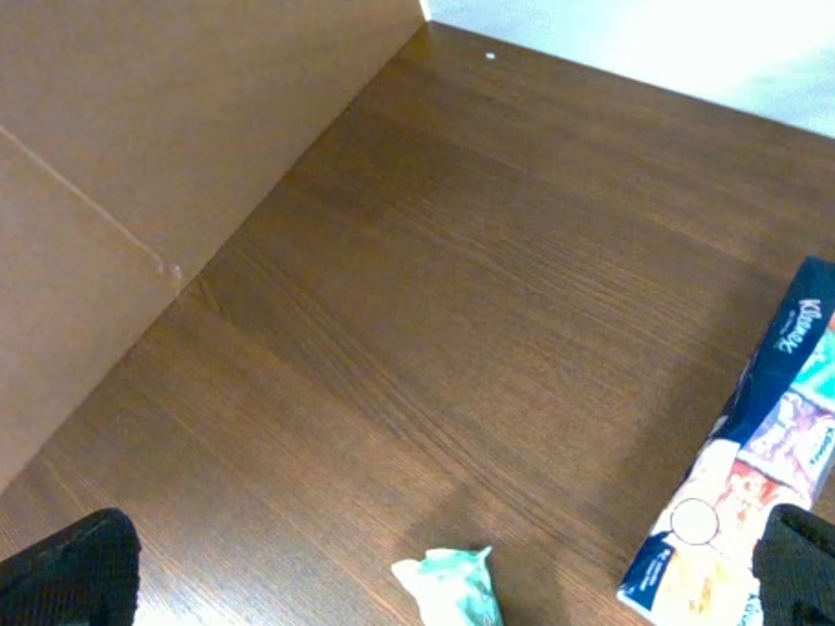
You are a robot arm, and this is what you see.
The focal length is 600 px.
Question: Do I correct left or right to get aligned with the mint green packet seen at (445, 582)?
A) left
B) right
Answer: A

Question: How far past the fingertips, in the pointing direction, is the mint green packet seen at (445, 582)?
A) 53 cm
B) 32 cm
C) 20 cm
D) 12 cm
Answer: C

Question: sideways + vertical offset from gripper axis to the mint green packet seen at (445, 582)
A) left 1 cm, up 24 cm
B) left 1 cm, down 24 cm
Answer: B

